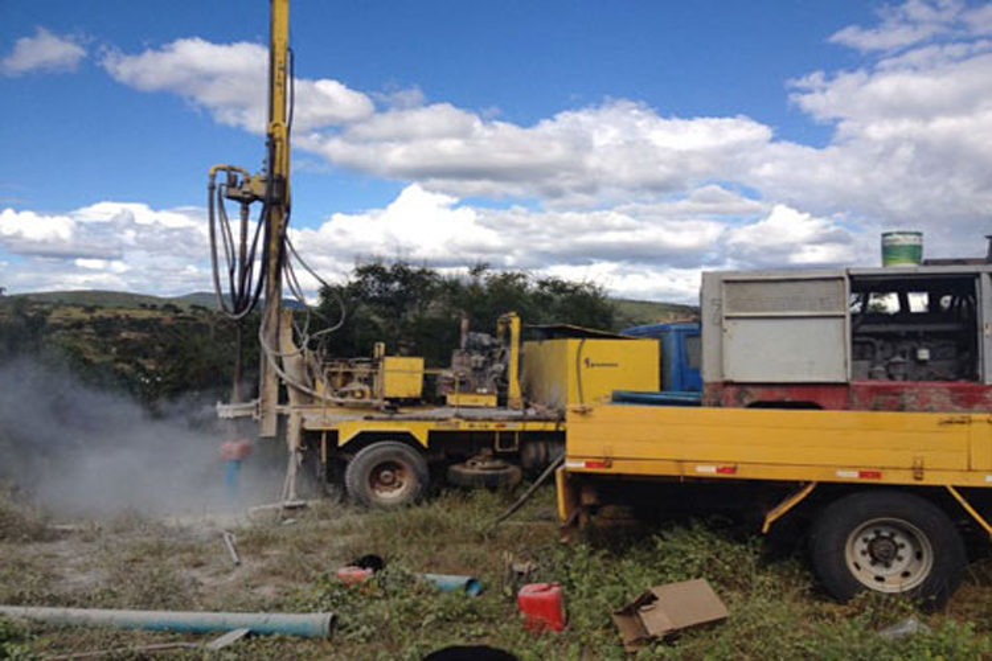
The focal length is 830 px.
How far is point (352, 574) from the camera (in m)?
6.488
